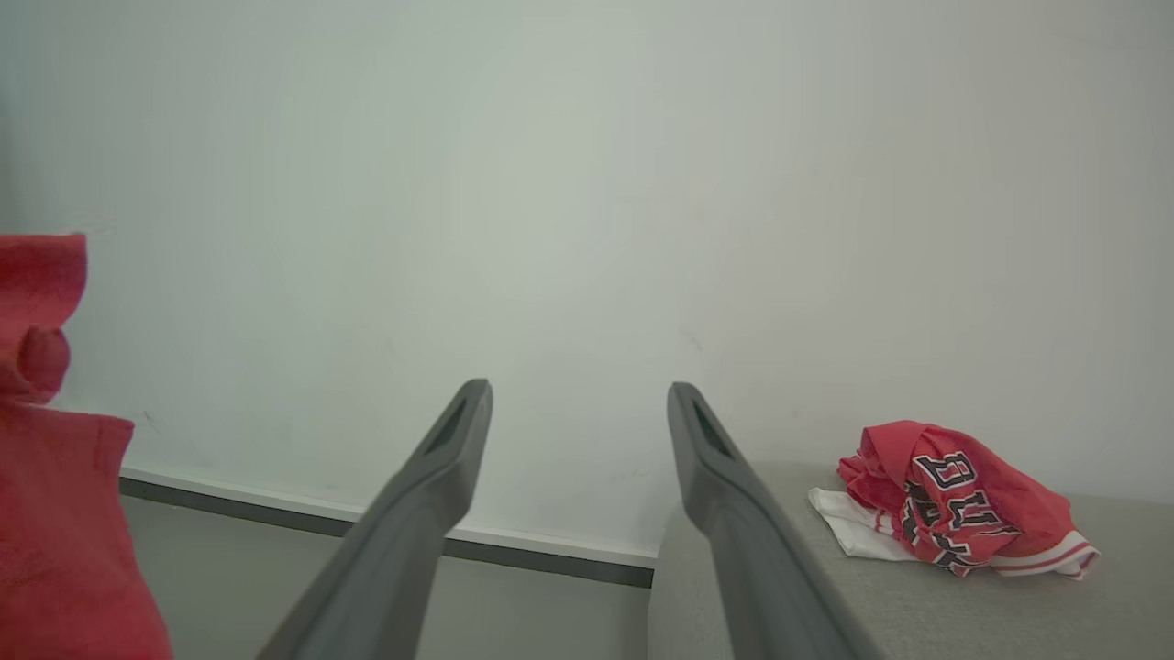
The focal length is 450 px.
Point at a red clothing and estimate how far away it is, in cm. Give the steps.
Location: (976, 514)
Endpoints: (933, 562), (1001, 459)
Apparent size = √((1001 − 933)² + (562 − 459)²) = 123 px
Physical size ≈ 9.0 cm
Depth = focal length × physical size ÷ apparent size = 450 × 9.0 ÷ 123 = 32.9 cm
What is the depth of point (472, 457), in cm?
9.0
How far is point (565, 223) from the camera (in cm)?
57.5
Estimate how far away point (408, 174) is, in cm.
57.8
